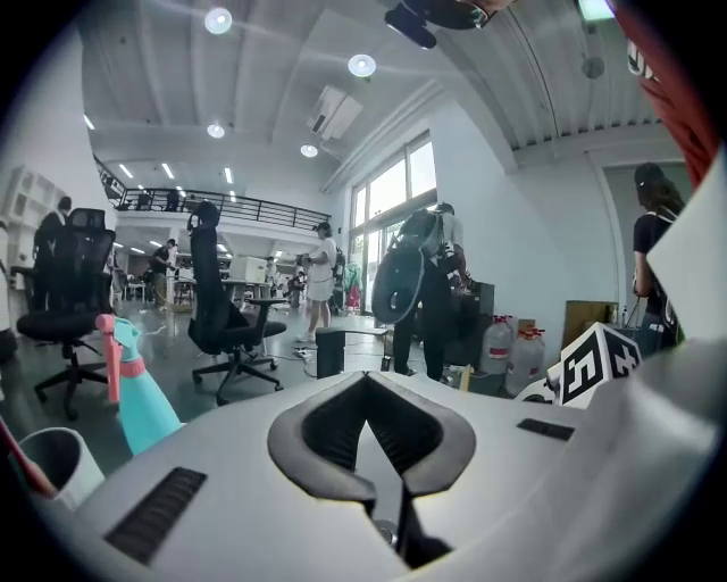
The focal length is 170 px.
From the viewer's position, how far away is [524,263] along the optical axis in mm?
1757

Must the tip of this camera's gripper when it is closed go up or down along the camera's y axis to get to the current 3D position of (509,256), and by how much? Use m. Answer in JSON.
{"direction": "up", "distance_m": 0.492}

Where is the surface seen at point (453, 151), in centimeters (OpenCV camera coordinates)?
(165.2, -252.4, 247.1)

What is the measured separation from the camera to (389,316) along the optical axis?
39.55 inches

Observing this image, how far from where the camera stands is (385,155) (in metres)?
4.40

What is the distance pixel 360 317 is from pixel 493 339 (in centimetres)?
363.1

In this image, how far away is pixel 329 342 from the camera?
0.805ft

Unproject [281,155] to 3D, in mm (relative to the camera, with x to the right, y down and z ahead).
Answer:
(-3253, -5242, 5388)

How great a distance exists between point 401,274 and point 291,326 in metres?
2.73

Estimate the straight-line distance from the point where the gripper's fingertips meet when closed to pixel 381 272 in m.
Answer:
1.04

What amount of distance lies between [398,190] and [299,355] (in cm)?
448.9

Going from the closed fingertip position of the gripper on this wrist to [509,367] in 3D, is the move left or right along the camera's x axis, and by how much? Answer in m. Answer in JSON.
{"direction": "right", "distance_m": 1.367}

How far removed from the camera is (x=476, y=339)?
1.61 metres

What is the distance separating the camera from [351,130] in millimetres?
4314

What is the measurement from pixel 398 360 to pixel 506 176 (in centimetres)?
290.1

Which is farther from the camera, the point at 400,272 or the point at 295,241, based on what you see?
the point at 295,241

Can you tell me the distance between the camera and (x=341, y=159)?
5.25 metres

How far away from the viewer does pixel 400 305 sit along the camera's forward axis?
3.486ft

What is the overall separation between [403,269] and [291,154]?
7.61m

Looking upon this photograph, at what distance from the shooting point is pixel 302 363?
161.6 cm

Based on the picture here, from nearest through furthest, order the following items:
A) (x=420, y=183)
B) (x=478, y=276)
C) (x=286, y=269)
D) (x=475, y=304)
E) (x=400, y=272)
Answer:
(x=400, y=272)
(x=475, y=304)
(x=478, y=276)
(x=420, y=183)
(x=286, y=269)

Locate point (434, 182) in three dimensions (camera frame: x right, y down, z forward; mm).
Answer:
(1553, -2346, 3307)

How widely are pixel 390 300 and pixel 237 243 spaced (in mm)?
7933

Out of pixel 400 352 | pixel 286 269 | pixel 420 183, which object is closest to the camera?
pixel 400 352

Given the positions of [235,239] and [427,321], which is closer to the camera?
[427,321]

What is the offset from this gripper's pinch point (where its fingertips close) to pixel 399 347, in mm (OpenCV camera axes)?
(272, 415, 1209)

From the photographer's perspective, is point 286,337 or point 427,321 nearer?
point 427,321
